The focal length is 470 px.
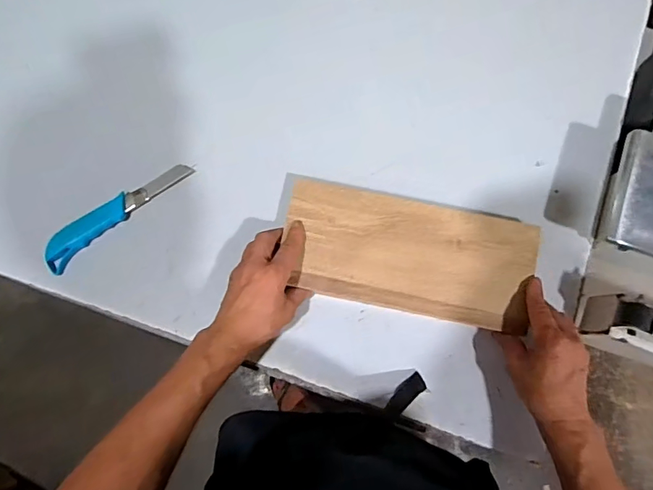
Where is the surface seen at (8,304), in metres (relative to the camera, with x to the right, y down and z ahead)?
(-1.041, 0.193, 1.531)

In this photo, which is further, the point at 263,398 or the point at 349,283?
the point at 263,398

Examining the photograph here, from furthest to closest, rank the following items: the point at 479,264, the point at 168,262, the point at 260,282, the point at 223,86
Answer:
1. the point at 223,86
2. the point at 168,262
3. the point at 479,264
4. the point at 260,282

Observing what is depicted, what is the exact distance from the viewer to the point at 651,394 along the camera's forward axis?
141.2cm

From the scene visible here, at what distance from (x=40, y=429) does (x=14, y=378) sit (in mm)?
207

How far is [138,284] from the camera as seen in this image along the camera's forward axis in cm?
59.8

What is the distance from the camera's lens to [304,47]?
0.69 meters

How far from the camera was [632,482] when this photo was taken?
1417mm

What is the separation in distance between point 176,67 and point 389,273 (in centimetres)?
40.6

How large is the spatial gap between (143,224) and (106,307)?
0.374 feet

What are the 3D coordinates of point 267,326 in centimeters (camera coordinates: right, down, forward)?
(-6.2, 8.6, 49.2)

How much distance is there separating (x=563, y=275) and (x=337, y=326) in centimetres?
28.7

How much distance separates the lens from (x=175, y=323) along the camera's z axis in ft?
1.94

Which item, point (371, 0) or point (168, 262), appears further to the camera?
point (371, 0)

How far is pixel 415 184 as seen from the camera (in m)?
0.68

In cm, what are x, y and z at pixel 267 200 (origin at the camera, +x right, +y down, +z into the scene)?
(-8.2, -6.3, 65.3)

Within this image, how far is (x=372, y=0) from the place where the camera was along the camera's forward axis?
682 millimetres

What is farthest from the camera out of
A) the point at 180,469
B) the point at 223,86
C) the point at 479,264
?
the point at 180,469

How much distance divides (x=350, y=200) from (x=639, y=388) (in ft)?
4.42

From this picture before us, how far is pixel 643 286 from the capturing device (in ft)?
2.27

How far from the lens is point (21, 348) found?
1576 millimetres

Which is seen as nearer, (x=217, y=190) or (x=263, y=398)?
(x=217, y=190)

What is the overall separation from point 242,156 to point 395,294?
11.44 inches
